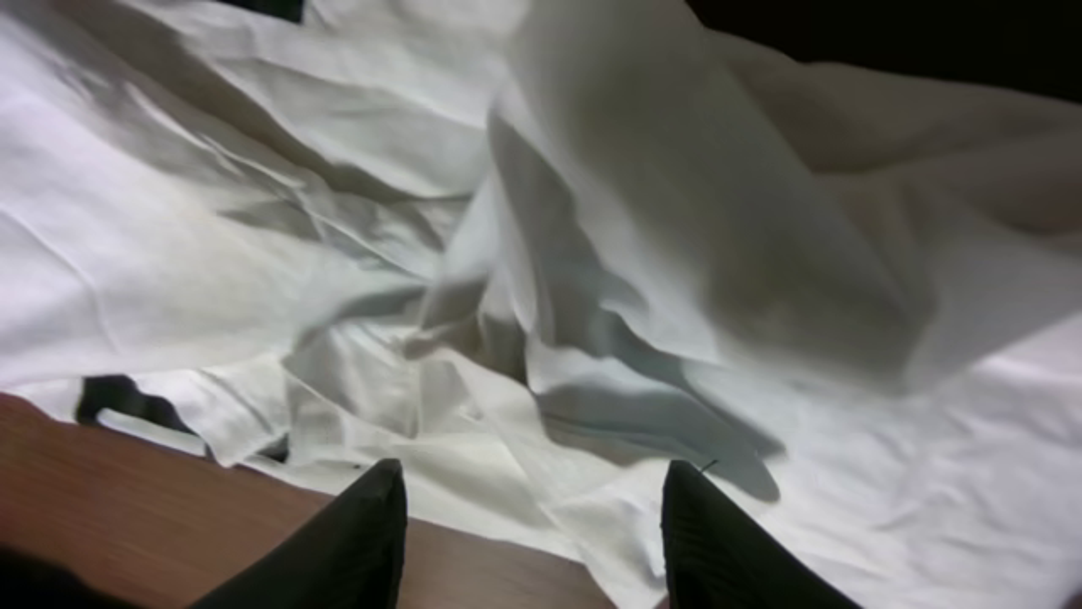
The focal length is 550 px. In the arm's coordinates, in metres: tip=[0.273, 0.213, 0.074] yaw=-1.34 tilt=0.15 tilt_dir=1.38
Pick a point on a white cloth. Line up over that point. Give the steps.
White cloth: pixel (535, 247)
Going straight down, the gripper lands at: (559, 384)
Error right in the picture ≈ -0.007 m
Error up in the picture ≈ 0.033 m
Picture right, in the arm's axes = (cos(yaw), sin(yaw)) = (cos(-1.34), sin(-1.34)) = (0.229, -0.973)
Picture up, in the arm's axes = (-sin(yaw), cos(yaw)) = (0.973, 0.229)
Move = error right × picture right + error up × picture up = -0.007 × (0.229, -0.973) + 0.033 × (0.973, 0.229) = (0.031, 0.014) m
Goal = tip + move = (0.273, 0.213) + (0.031, 0.014) = (0.304, 0.227) m
Distance to move = √(0.031² + 0.014²) = 0.034 m
Already lined up (within 0.02 m)? 0.034 ≥ 0.02, so no
